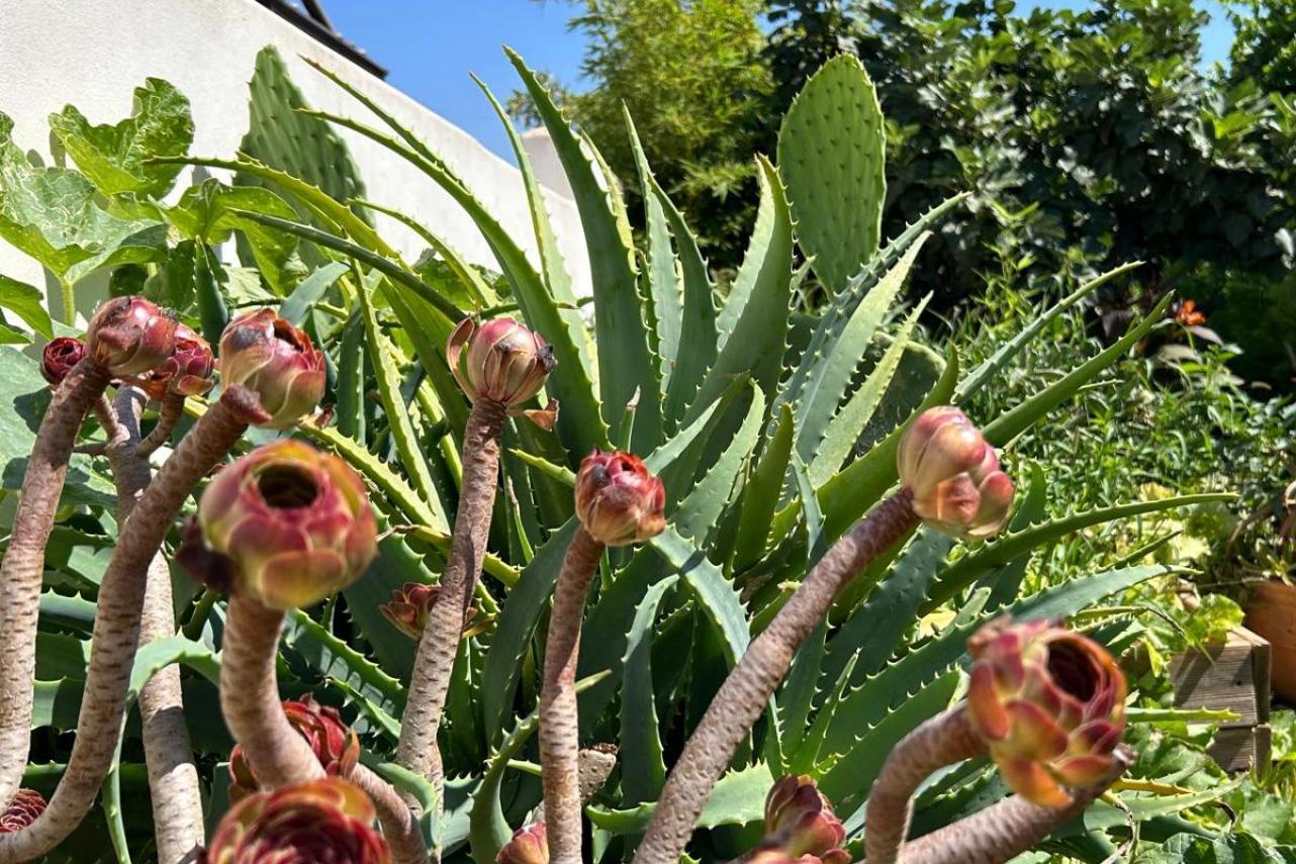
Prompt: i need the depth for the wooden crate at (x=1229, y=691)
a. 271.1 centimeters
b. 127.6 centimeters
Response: a

